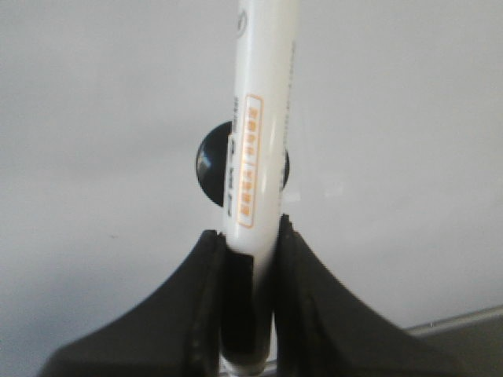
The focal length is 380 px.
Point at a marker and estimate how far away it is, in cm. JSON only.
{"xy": [266, 21], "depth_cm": 9.5}
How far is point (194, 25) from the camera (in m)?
0.22
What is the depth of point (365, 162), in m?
0.29
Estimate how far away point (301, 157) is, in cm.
27.4
